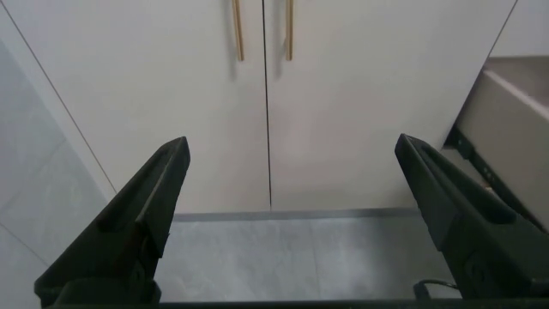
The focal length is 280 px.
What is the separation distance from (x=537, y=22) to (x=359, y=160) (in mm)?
406

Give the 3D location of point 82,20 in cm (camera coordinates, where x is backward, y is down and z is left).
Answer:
(-44.7, -22.1, 30.1)

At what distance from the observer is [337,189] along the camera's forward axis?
77.6cm

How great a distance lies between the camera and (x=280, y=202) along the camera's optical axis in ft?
2.632

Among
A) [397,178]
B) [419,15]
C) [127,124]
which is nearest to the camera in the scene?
[419,15]

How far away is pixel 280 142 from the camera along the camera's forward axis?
64.9 centimetres

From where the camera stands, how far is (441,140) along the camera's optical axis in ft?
2.171

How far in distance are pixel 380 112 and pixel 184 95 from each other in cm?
40.9

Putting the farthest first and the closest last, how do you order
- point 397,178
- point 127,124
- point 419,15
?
point 397,178 → point 127,124 → point 419,15

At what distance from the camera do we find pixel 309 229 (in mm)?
920

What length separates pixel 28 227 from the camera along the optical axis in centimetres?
50.3

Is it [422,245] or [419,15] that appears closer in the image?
[419,15]

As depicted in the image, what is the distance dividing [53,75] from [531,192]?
0.856 meters

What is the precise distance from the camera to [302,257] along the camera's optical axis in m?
0.852

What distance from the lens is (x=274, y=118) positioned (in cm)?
60.2

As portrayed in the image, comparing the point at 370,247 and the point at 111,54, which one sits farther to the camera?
the point at 370,247

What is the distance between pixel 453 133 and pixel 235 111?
510 millimetres

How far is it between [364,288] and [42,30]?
3.001 feet

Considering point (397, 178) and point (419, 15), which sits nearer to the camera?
point (419, 15)

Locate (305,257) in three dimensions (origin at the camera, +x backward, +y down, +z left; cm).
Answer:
(-85.4, 30.0, -10.5)

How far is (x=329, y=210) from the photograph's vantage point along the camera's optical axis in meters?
0.910

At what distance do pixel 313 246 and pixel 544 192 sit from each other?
57.5 cm

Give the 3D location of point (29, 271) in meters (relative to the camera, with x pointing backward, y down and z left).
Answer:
(-0.502, 0.203, 0.433)
